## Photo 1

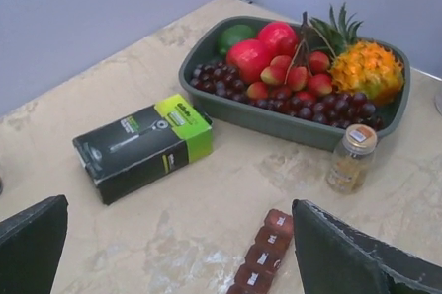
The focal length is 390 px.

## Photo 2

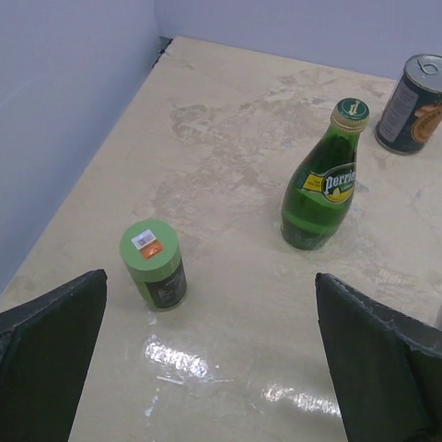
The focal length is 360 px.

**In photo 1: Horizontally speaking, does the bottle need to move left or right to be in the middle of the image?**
Left

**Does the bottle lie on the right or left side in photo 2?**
Right

